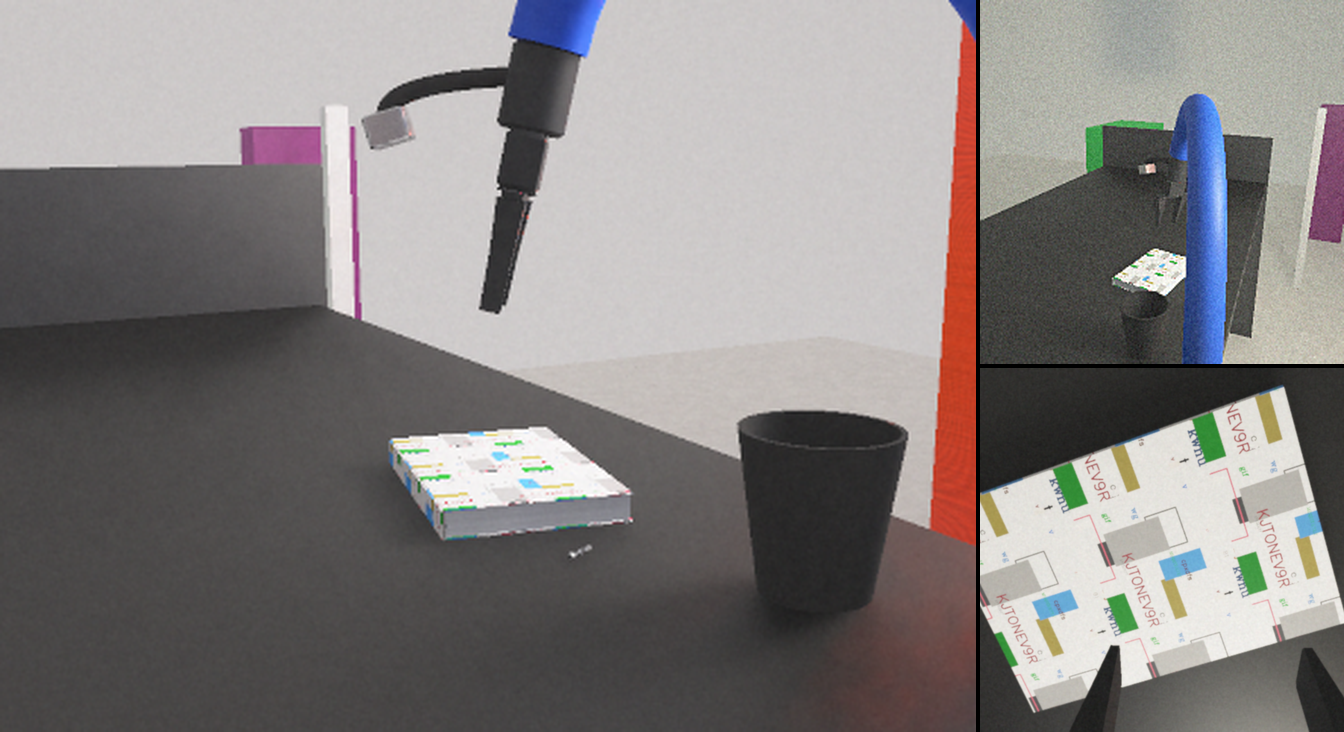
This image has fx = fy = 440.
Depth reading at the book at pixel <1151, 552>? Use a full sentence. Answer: The distance between the lens and the book at pixel <1151, 552> is 0.235 meters.
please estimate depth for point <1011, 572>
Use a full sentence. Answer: Relative to the camera, point <1011, 572> sits at a depth of 0.244 meters.
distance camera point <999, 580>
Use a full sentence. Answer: The camera's distance to point <999, 580> comes out to 0.246 meters.
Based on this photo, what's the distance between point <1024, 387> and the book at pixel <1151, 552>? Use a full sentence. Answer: Going straight from point <1024, 387> to the book at pixel <1151, 552> covers 0.109 meters.
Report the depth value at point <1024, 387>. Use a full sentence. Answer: Seen from the camera, point <1024, 387> lies at a depth of 0.236 meters.
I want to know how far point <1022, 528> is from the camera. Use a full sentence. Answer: From where the picture was taken, point <1022, 528> is about 0.237 meters away.
